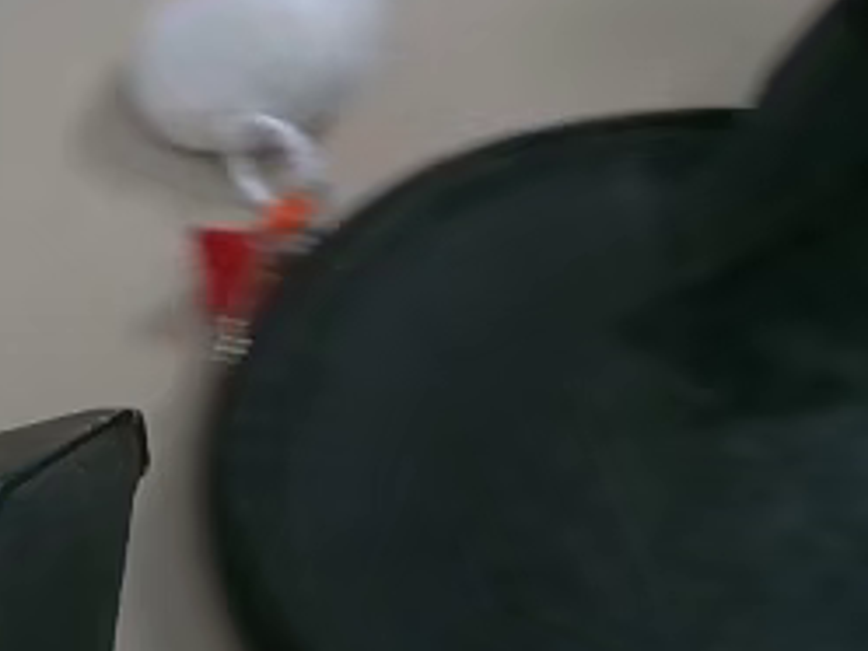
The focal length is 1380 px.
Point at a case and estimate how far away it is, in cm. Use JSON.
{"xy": [736, 544], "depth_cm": 22.2}
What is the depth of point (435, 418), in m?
0.24
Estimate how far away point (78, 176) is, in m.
0.31
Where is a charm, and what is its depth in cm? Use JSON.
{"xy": [264, 19], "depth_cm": 29.7}
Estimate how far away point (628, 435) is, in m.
0.24
